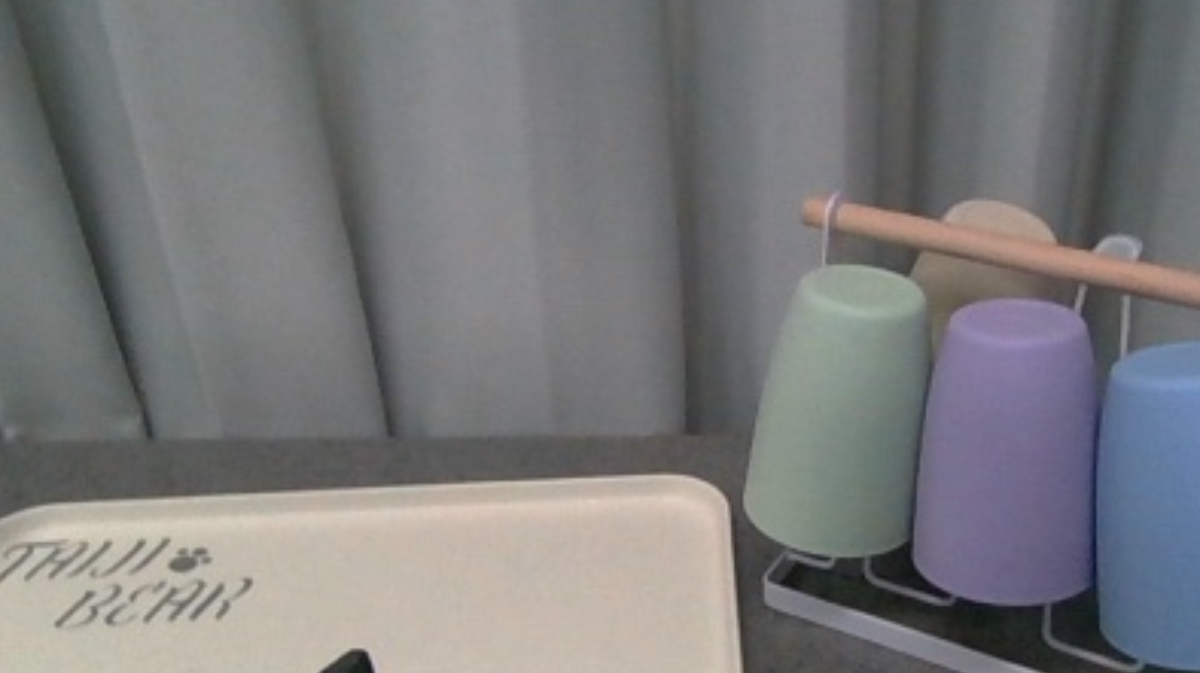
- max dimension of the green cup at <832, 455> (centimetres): 12.1
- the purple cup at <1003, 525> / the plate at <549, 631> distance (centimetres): 21.4
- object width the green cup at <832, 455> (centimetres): 6.6
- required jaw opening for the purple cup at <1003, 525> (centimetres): 6.4
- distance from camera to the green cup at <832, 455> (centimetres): 48.5
